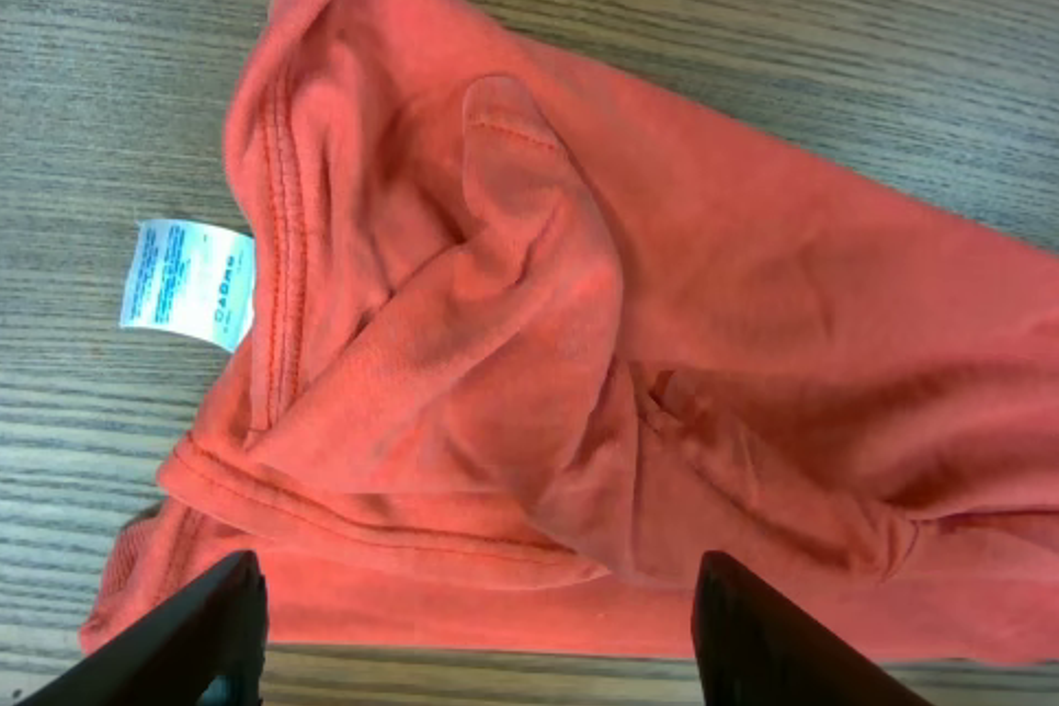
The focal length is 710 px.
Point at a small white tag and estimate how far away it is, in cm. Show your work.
Location: (189, 286)
Edges: (182, 333), (205, 224)
Size in the image = sqrt((205 - 182)^2 + (333 - 224)^2) = 111 px
True size ≈ 3.2 cm
Distance = focal length * true size / size in the image = 710 * 3.2 / 111 = 20.5 cm
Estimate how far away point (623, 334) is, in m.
0.216
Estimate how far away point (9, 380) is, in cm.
20.1
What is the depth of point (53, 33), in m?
0.177
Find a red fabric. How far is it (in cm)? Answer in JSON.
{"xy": [628, 351], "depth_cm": 21.7}
